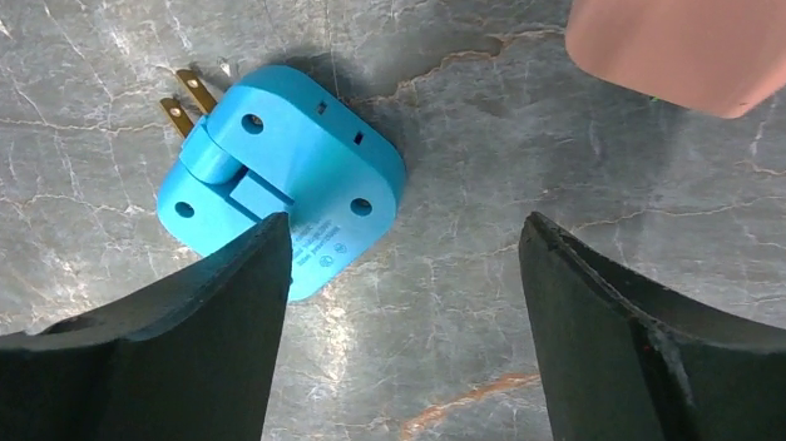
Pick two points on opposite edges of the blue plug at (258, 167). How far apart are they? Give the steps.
Real size ≈ 7.1 cm
Endpoints: (174, 123), (384, 233)
Apparent size = √((384 - 174)² + (233 - 123)²) = 237 px
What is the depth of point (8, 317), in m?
0.236
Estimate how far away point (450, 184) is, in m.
0.157
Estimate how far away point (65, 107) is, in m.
0.172
